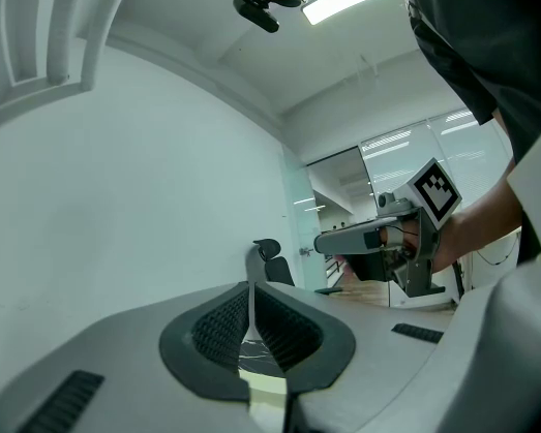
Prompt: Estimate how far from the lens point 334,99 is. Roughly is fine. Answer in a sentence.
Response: I'd estimate 2.2 m.

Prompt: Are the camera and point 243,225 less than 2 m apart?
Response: Yes

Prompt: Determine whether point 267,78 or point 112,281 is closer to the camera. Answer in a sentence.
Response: The nearer one is point 112,281.

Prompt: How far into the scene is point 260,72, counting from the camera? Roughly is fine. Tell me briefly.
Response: Around 1.8 m.

